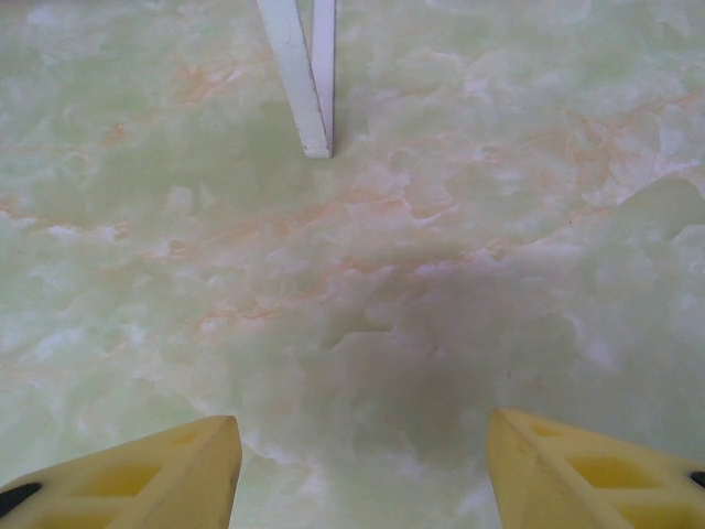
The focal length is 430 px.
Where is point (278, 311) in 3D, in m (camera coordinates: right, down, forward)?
(-0.034, 0.020, 0.186)

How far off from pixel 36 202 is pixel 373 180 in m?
0.17

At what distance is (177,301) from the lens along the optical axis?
191 mm

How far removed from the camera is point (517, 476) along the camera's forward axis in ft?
0.25

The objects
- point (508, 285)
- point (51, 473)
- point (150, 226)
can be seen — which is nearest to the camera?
point (51, 473)

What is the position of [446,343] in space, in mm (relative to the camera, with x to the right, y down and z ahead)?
(38, 32, 177)

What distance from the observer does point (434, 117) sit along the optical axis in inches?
8.43

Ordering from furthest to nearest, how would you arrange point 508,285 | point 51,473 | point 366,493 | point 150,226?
point 150,226 > point 508,285 > point 366,493 > point 51,473

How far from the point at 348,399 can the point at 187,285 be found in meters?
0.09

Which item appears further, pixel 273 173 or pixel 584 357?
pixel 273 173

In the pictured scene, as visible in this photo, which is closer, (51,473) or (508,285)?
(51,473)

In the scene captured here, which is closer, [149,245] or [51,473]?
[51,473]

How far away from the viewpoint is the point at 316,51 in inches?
9.08

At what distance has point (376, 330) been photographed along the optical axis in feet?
0.59

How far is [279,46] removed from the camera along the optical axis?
0.467ft

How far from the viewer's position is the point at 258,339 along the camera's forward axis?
0.599ft

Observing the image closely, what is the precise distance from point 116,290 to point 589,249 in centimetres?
21.3

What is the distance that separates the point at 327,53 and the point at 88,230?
0.15 m

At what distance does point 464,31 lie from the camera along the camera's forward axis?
23.1 centimetres

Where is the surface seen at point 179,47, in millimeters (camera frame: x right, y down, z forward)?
(-100, -123, 240)

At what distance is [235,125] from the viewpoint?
0.22 metres

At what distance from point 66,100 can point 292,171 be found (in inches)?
5.41

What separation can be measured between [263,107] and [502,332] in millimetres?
161
